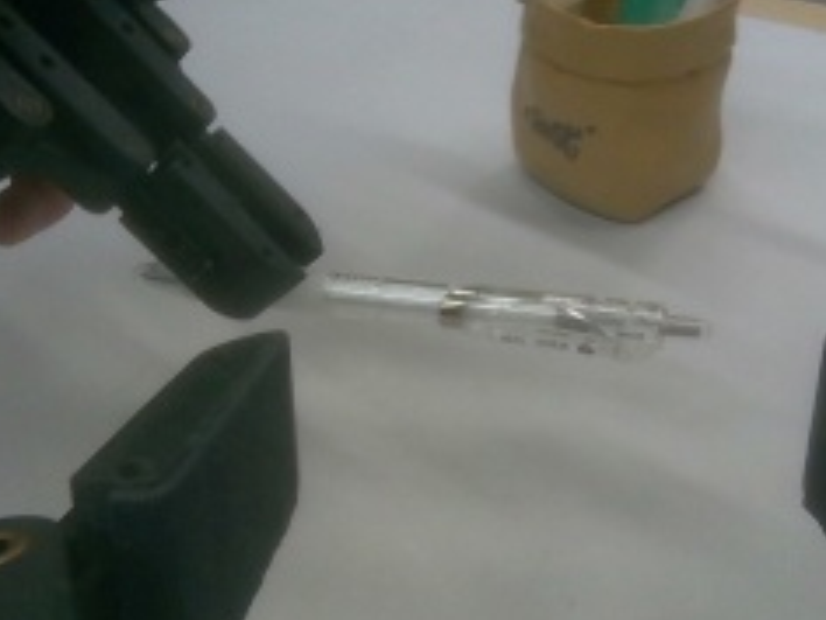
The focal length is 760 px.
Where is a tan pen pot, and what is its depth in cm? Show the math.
Location: (621, 85)
Edges: (517, 74), (719, 98)
Span in the image = sqrt((719 - 517)**2 + (98 - 74)**2) = 203 px
Physical span ~ 7.5 cm
Depth = focal length * physical span / span in the image = 760 * 7.5 / 203 = 28.1 cm
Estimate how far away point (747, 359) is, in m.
0.239
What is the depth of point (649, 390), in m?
0.232
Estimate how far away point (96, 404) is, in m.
0.242
